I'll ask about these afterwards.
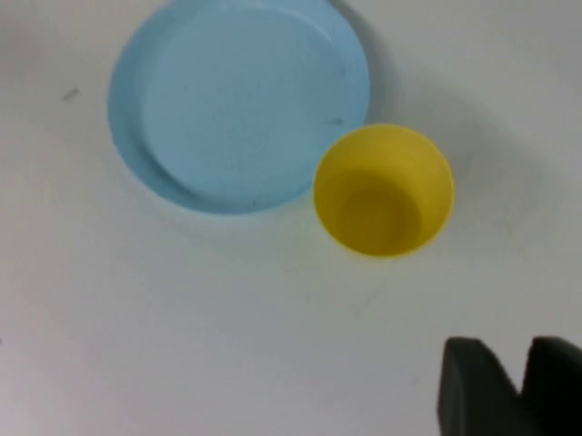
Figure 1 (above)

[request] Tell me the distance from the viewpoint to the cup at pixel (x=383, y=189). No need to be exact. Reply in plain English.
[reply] Somewhere near 383 mm.
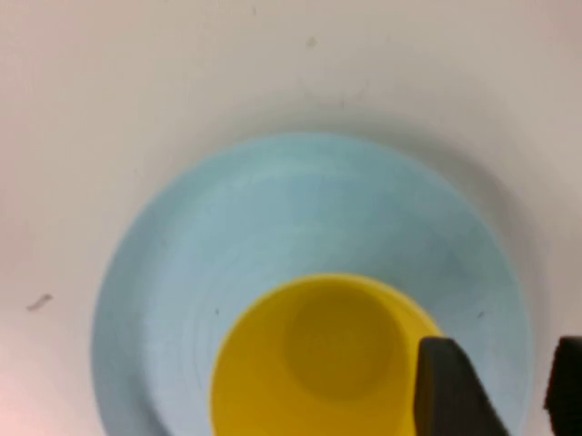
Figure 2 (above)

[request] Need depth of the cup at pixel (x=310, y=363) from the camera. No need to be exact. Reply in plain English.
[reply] About 243 mm from the camera.
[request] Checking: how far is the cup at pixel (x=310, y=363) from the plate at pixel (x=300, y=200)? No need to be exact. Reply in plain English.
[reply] Approximately 73 mm.
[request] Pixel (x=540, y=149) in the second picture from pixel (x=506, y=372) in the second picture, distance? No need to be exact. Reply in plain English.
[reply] Straight line: 96 mm.
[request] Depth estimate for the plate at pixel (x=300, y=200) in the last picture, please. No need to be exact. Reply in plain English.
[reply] It's 245 mm away.
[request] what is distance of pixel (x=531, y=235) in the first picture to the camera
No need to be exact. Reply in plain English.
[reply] Depth: 379 mm.
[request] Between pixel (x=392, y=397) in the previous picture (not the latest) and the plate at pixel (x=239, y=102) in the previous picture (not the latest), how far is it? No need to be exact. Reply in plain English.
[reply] I get 235 mm.
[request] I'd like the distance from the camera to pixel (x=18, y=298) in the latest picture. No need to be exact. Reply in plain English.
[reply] It's roughly 273 mm from the lens.
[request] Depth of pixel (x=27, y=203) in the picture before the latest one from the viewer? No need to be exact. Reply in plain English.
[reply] Pixel (x=27, y=203) in the picture before the latest one sits about 413 mm away.
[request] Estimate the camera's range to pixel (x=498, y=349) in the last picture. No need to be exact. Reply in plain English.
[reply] I'd estimate 236 mm.
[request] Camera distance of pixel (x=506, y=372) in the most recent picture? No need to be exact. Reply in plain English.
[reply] About 235 mm from the camera.
